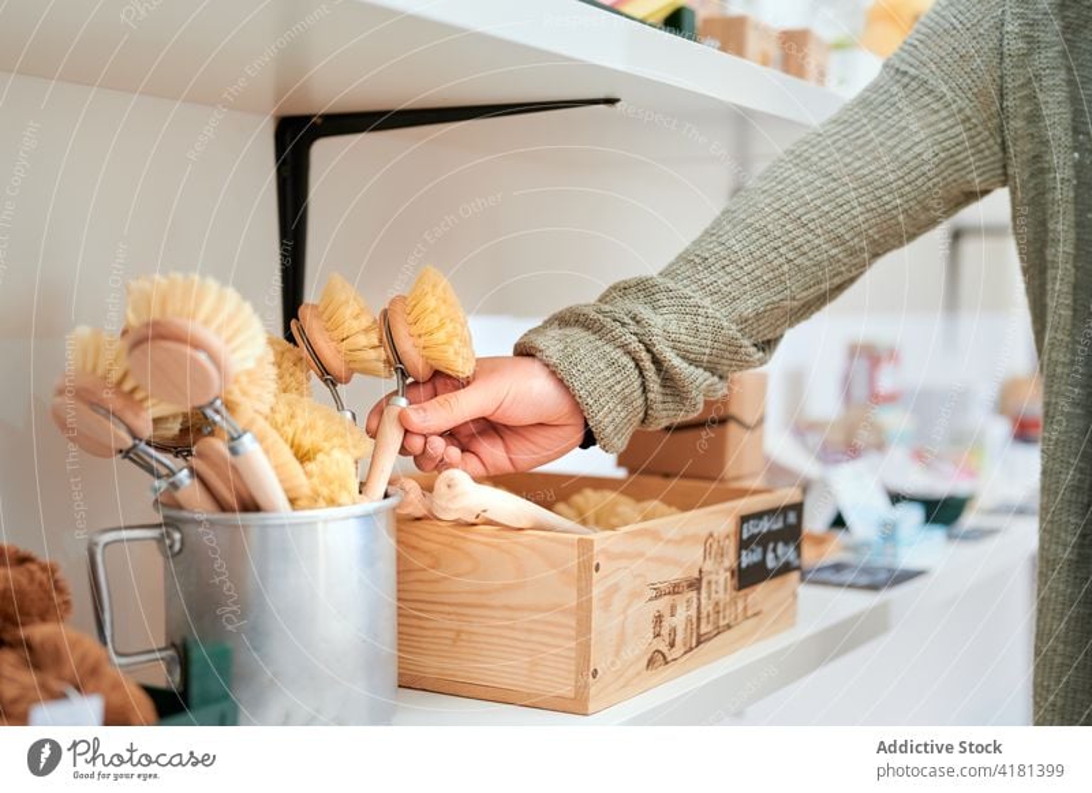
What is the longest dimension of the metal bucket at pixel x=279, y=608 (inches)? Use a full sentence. The estimate for the length of the metal bucket at pixel x=279, y=608 is 7.9 in.
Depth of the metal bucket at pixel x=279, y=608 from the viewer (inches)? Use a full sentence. The z-distance from the camera to the metal bucket at pixel x=279, y=608 is 42.9 in.
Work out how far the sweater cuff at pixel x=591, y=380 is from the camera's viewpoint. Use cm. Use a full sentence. Looking through the camera, the sweater cuff at pixel x=591, y=380 is about 128.0 cm away.
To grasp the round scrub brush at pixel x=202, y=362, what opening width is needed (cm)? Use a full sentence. For the round scrub brush at pixel x=202, y=362, the width is 7.4 cm.
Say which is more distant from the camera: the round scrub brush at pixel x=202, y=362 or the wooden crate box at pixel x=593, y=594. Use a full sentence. For the round scrub brush at pixel x=202, y=362 versus the wooden crate box at pixel x=593, y=594, the deeper object is the wooden crate box.
